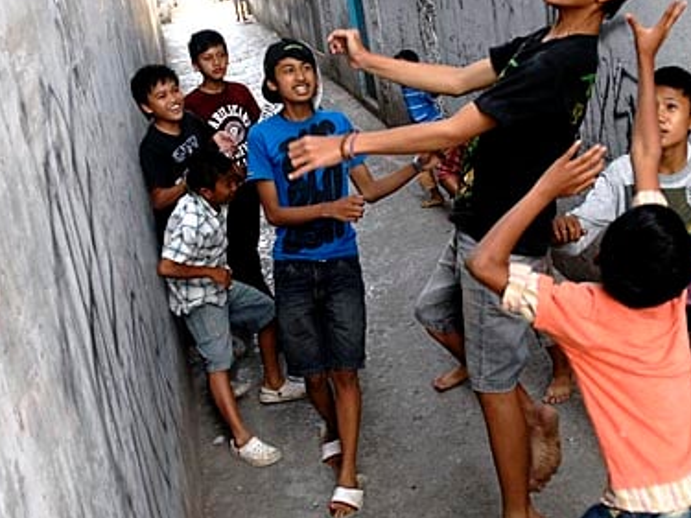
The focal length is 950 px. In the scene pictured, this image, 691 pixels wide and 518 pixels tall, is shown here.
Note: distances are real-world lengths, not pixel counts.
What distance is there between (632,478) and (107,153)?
7.36ft

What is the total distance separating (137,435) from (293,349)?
1199mm

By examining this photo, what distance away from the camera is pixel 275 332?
4.65 meters

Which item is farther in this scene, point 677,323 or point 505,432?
point 505,432

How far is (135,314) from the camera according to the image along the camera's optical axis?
3.17 metres

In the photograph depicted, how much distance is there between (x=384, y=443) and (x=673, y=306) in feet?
7.35

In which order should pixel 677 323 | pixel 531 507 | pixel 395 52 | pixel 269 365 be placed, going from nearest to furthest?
pixel 677 323 < pixel 531 507 < pixel 269 365 < pixel 395 52

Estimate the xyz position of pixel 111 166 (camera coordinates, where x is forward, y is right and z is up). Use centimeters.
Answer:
(349, -85, 34)

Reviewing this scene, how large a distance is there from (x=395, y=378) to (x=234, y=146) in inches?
54.7

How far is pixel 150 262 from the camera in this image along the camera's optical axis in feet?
13.6

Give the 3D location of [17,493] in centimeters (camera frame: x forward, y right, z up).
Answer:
(130, -44, -31)

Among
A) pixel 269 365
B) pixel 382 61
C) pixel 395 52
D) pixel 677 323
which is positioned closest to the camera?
pixel 677 323

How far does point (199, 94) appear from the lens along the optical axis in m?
4.85

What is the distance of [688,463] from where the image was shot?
1998mm

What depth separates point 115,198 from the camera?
333 cm

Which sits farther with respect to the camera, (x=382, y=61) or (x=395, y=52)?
(x=395, y=52)

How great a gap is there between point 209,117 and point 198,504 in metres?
2.01

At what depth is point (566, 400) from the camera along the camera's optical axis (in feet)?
13.4

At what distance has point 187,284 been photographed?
4002 mm

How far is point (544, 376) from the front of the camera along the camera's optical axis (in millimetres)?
4345

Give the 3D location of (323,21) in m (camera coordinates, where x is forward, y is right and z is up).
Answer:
(12.52, -0.29, 3.14)

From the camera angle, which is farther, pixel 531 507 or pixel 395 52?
pixel 395 52

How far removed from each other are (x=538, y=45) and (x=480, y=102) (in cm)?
33
